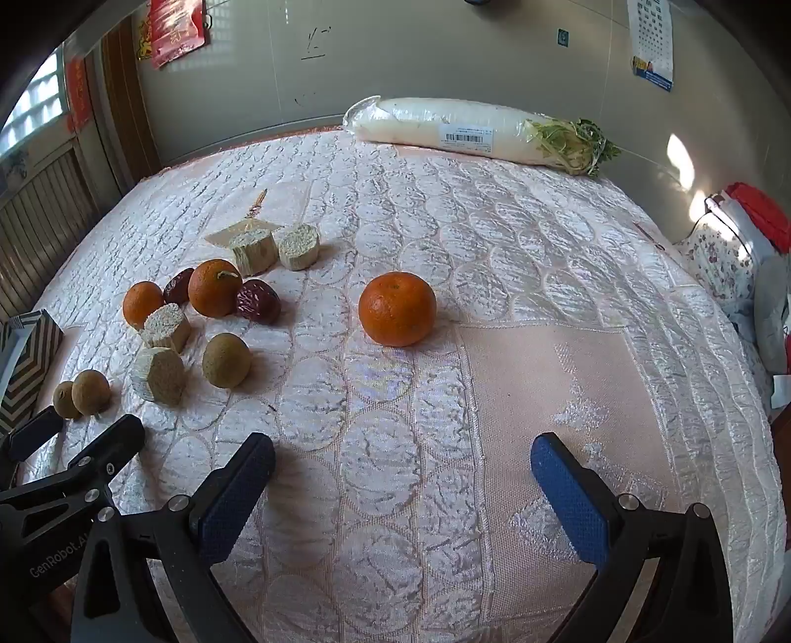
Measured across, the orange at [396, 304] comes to 3 cm.
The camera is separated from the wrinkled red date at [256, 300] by 14 cm.
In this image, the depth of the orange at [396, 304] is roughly 12 cm.
